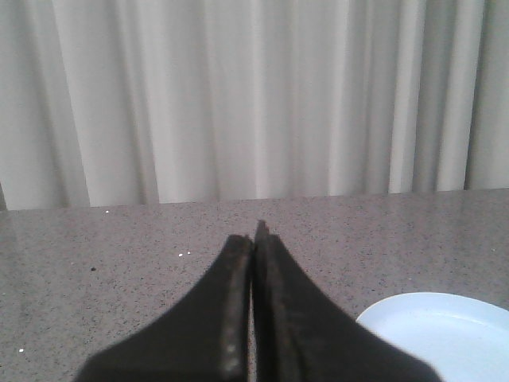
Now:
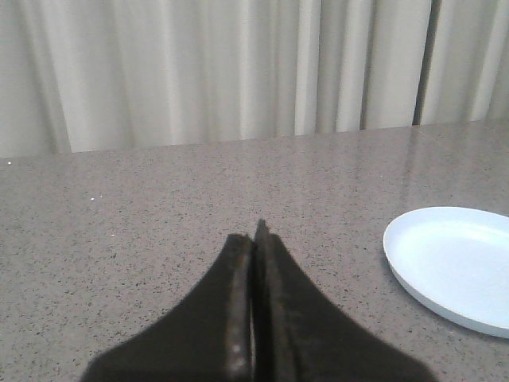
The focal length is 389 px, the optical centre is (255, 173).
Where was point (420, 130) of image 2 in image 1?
out of view
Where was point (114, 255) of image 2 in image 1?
hidden
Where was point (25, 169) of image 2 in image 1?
[122, 220]
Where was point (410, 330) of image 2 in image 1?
out of view
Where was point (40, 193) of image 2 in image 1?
[133, 246]
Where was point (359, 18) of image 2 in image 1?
[463, 73]
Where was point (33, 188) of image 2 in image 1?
[128, 239]
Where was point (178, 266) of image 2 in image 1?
hidden
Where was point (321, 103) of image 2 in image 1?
[417, 161]
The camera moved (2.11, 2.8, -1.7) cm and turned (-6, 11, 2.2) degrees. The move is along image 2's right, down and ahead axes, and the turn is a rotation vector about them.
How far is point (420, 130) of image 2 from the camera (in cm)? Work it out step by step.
Match in image 1: out of view, so can't triangulate
Estimated depth ≈ 75.9 cm
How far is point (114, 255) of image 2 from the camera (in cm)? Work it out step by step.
Match in image 1: hidden, so can't triangulate
Estimated depth ≈ 42.5 cm
